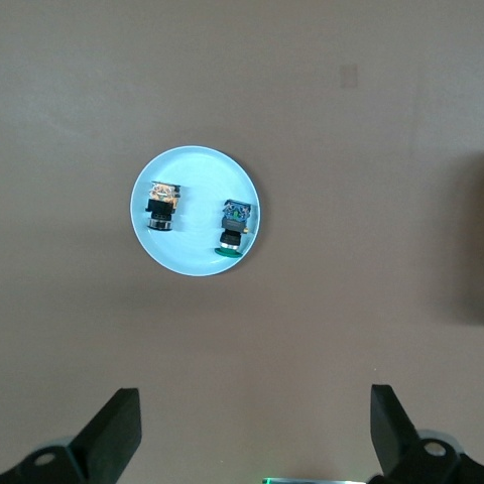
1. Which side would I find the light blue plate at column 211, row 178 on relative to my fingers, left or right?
left
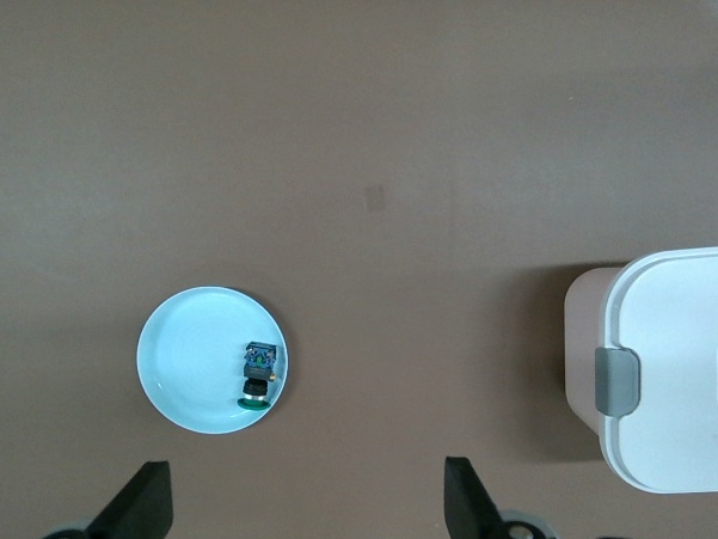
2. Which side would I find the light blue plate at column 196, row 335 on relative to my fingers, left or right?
left
